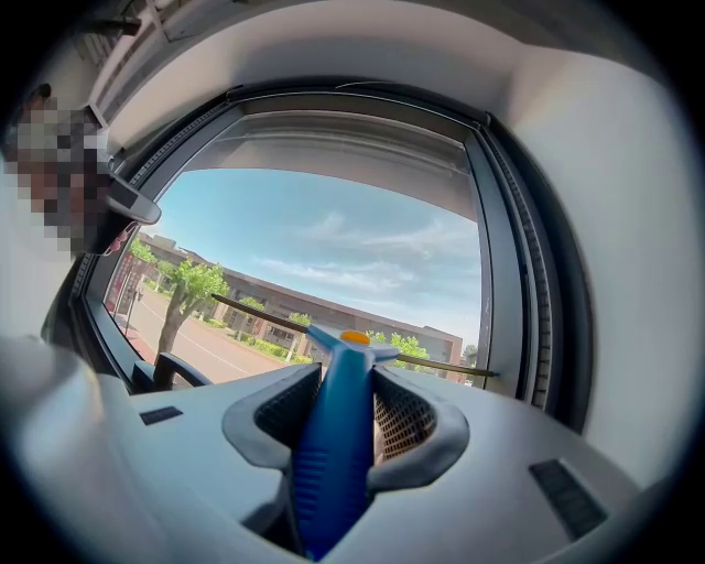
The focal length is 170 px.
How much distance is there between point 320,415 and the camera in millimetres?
68

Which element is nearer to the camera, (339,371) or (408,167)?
(339,371)

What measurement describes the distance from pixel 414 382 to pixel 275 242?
15.66 inches

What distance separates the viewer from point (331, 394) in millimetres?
78

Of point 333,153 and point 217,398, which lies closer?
point 217,398

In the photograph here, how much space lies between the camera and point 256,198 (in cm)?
42.5

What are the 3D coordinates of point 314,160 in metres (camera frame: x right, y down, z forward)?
(-0.112, -0.387, 0.441)

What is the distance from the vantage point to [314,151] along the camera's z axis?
17.65 inches

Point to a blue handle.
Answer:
[336, 442]

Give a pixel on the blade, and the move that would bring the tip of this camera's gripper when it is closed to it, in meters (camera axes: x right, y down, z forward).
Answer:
(266, 316), offset (-0.077, -0.021, 0.046)

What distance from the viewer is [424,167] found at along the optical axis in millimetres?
406

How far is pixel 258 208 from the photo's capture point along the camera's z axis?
0.413 metres

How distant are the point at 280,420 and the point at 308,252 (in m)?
0.333

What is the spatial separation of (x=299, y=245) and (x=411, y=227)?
0.260 meters

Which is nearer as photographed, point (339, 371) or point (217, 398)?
point (217, 398)

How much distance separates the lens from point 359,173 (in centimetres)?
41.5

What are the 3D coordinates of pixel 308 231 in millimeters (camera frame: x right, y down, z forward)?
(-98, -124, 376)

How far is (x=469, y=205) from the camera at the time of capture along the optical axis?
363 millimetres

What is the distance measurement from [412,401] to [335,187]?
1.548ft
